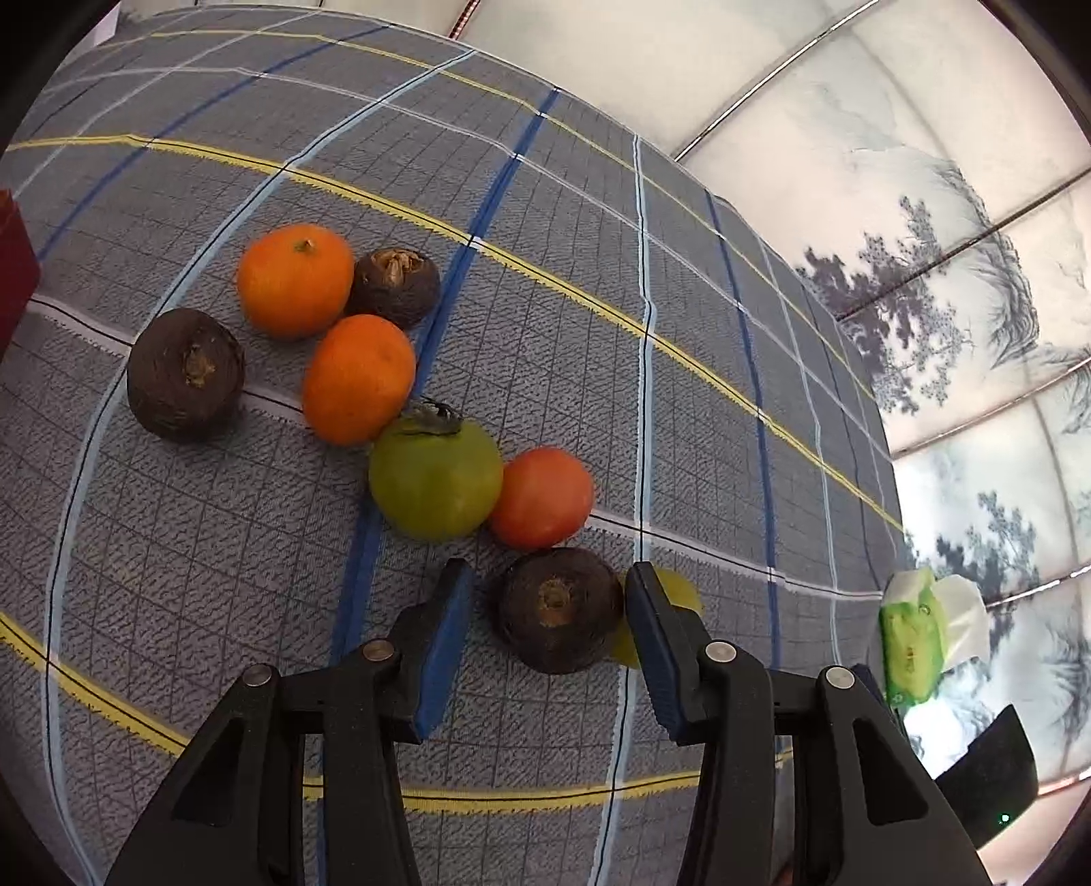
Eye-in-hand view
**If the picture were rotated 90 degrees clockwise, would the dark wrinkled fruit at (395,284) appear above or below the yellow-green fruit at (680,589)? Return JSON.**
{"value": "above"}

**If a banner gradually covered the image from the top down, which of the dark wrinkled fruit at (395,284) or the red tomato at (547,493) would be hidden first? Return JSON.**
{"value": "the dark wrinkled fruit"}

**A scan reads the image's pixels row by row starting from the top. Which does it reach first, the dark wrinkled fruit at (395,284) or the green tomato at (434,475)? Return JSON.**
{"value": "the dark wrinkled fruit"}

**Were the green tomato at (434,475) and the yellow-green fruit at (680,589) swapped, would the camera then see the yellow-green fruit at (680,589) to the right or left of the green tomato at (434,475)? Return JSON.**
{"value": "left"}

